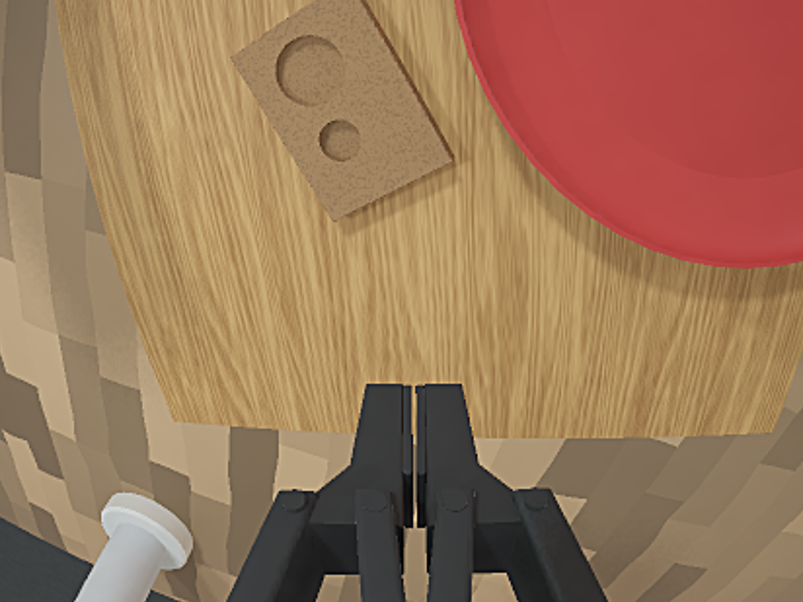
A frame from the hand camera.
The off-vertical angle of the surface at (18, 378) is 90 degrees.
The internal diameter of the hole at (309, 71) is 3.3 cm.
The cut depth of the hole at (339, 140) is 0.5 cm.
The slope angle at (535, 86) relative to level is 21 degrees.
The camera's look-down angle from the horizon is 59 degrees.
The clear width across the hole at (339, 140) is 2.0 cm.
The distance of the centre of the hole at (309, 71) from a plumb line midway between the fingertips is 9.3 cm.
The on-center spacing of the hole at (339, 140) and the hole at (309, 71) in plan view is 3.5 cm.
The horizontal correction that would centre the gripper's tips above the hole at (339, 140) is 6.3 cm.
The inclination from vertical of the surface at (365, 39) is 90 degrees.
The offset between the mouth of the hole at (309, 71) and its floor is 0.4 cm.
